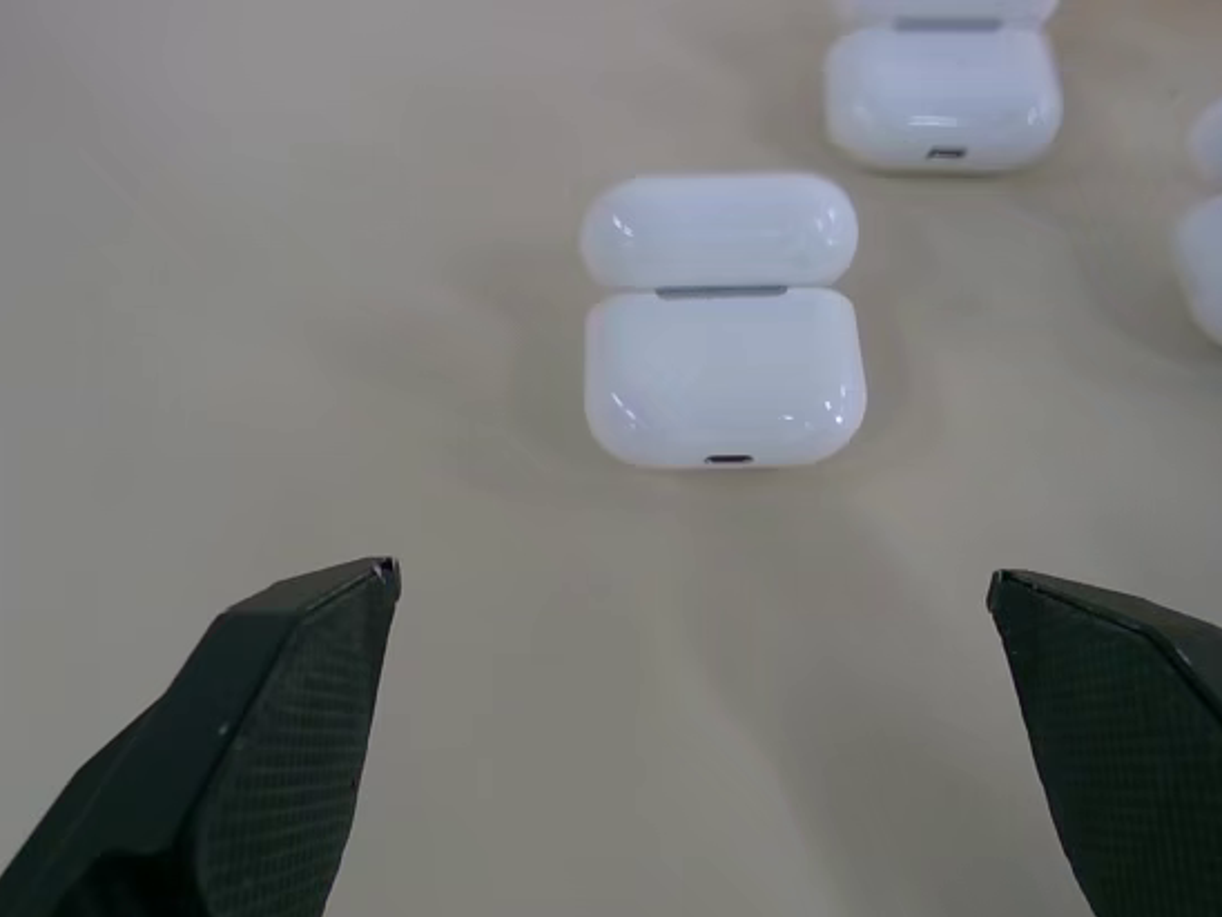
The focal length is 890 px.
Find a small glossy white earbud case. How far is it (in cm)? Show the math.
Pixel: (728, 358)
Opposite edges: (590, 323), (856, 319)
Apparent span = sqrt((856 - 590)^2 + (323 - 319)^2) = 266 px
Real span: about 5.2 cm
Distance = focal length * real span / apparent span = 890 * 5.2 / 266 = 17.4 cm
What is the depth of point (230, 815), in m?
0.061
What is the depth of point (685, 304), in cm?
17.3
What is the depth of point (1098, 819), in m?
0.079
